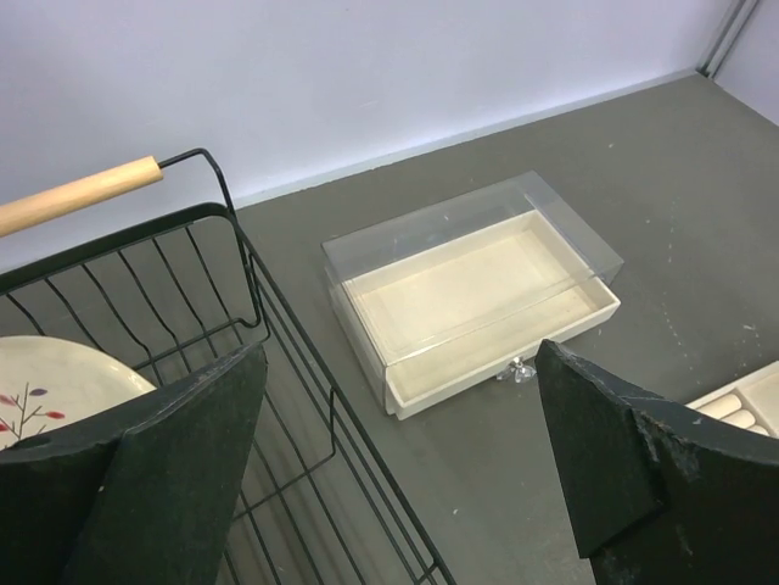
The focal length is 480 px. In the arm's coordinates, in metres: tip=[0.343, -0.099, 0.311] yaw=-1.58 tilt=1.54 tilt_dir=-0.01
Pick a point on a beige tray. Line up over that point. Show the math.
Beige tray: pixel (506, 287)
Spot straight below the gripper: (400, 536)
Gap right in the picture ≈ 0.105 m
Gap up in the picture ≈ 0.222 m
Picture right, in the arm's axes = (cos(yaw), sin(yaw)) = (cos(-1.58), sin(-1.58)) = (-0.009, -1.000)
Picture up, in the arm's axes = (-sin(yaw), cos(yaw)) = (1.000, -0.009)
Move = gap right × picture right + gap up × picture up = 0.105 × (-0.009, -1.000) + 0.222 × (1.000, -0.009) = (0.221, -0.107) m
New position = tip + move = (0.343, -0.099) + (0.221, -0.107) = (0.564, -0.206) m
Length of the move = √(0.221² + (-0.107)²) = 0.246 m
Already lined up (within 0.02 m)? 0.246 ≥ 0.02, so no
